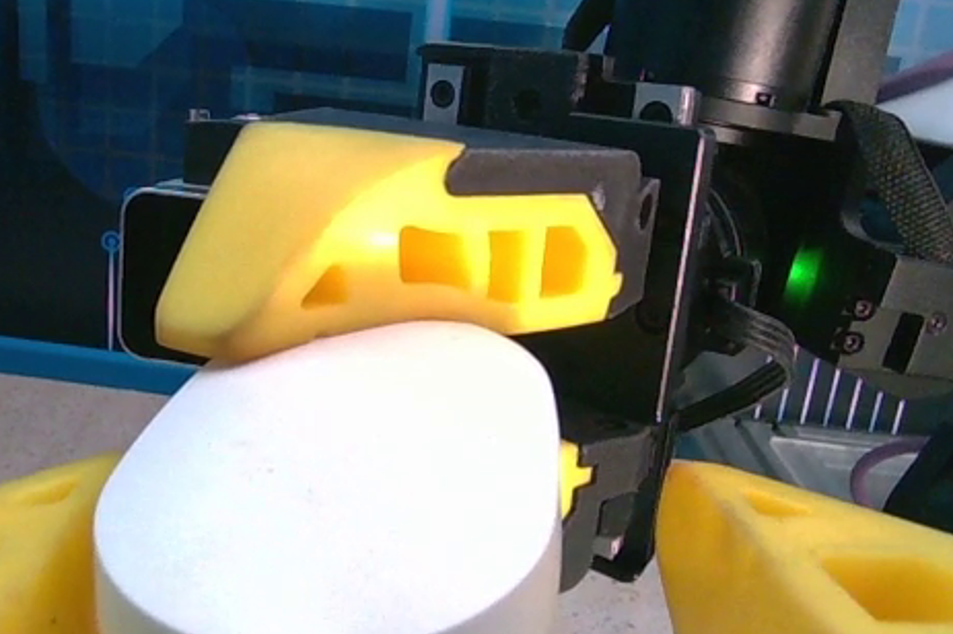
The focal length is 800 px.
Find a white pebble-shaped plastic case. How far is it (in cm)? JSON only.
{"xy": [326, 530], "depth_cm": 6.2}
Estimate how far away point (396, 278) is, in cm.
9.7
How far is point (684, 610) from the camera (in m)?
0.085
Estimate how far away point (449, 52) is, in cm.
16.0
